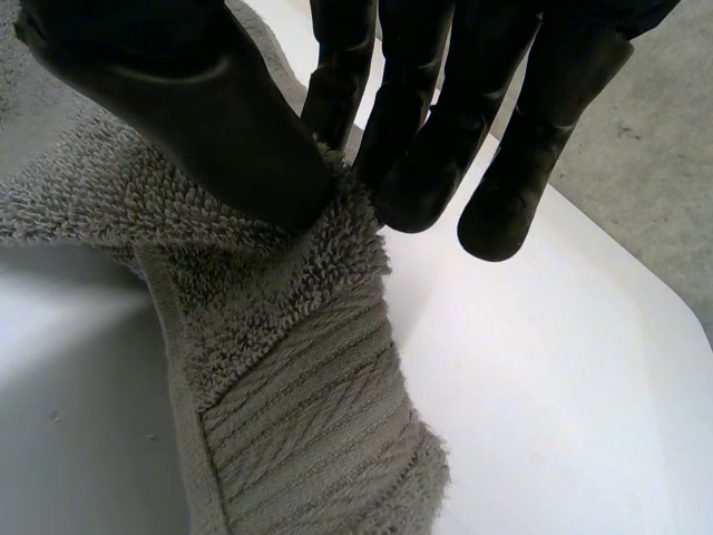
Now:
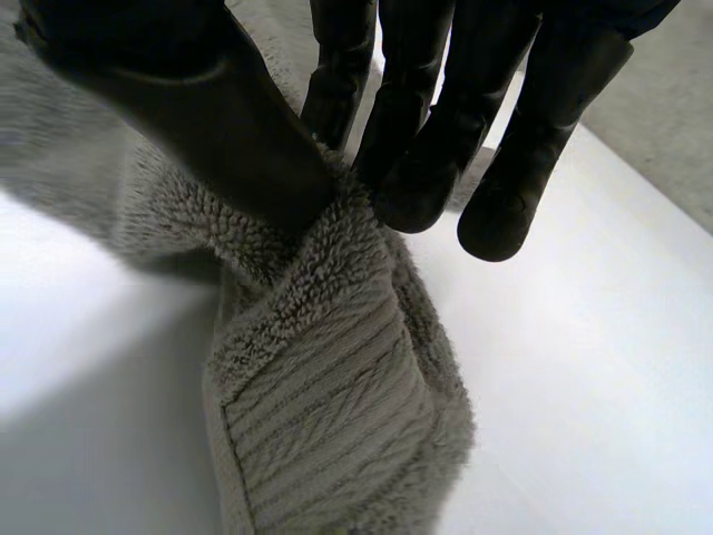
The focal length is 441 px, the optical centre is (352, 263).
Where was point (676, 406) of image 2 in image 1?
[605, 409]
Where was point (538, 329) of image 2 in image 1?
[469, 339]
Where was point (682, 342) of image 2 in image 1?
[605, 345]
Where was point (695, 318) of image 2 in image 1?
[614, 321]
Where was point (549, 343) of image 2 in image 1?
[481, 353]
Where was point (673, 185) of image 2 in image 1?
[585, 199]
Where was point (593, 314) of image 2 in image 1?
[522, 322]
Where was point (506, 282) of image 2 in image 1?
[434, 292]
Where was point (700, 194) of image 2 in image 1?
[608, 206]
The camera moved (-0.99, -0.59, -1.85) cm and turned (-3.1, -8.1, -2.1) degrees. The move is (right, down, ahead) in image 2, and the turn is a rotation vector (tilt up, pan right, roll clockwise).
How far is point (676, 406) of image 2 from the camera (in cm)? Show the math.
Same point in image 1: (605, 409)
Lens distortion: small
Without the rotation = (605, 409) rotated by (3.1, 8.1, 2.1) degrees = (684, 407)
Shift in x = 684 − 676 = 8 px, too small to triangulate
Depth ≈ 26.5 cm
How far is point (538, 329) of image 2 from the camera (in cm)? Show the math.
Same point in image 1: (469, 339)
Lens distortion: small
Without the rotation = (469, 339) rotated by (3.1, 8.1, 2.1) degrees = (535, 323)
Shift in y = 323 − 329 = -6 px, too small to triangulate
Depth ≈ 24.4 cm
